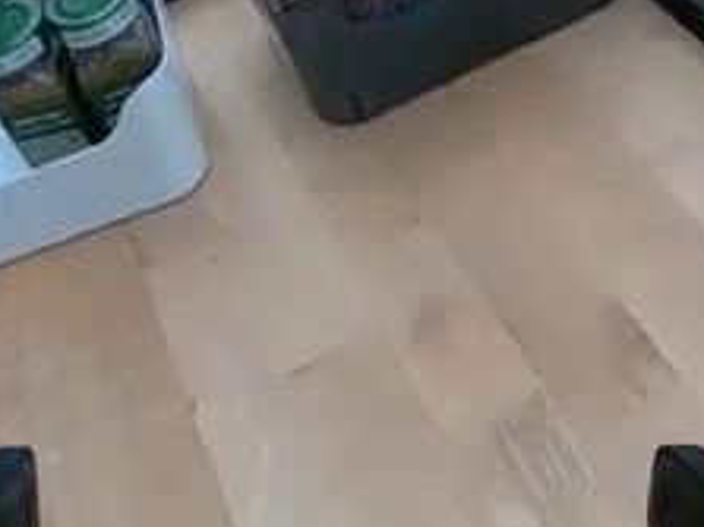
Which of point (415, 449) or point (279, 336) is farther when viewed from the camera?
point (279, 336)

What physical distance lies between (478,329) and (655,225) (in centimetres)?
9.1

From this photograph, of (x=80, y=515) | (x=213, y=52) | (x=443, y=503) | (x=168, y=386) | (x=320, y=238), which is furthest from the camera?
(x=213, y=52)

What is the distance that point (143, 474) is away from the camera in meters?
0.442

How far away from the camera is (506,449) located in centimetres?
41.3

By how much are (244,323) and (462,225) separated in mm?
113

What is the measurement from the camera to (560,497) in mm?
396

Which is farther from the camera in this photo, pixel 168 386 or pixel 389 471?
pixel 168 386

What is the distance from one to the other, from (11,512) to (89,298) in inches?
17.27

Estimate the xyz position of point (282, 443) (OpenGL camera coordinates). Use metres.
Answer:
(-0.031, -0.078, -0.437)

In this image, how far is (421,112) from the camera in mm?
545

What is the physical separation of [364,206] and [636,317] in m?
0.143

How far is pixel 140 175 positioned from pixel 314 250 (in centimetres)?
10.0

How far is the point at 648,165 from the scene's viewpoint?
1.598 feet

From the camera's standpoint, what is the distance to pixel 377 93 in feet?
1.776

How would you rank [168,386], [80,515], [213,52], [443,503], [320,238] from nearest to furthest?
[443,503] < [80,515] < [168,386] < [320,238] < [213,52]

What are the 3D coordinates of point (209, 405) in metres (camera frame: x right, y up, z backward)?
(-0.066, -0.065, -0.458)

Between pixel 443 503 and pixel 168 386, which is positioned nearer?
pixel 443 503

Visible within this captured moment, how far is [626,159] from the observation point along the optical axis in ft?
1.616

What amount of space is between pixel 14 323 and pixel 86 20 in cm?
16.1

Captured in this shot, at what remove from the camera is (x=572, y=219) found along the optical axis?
47.7cm

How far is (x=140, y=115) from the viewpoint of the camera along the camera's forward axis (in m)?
0.489

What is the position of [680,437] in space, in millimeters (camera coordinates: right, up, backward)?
(124, -67, -401)
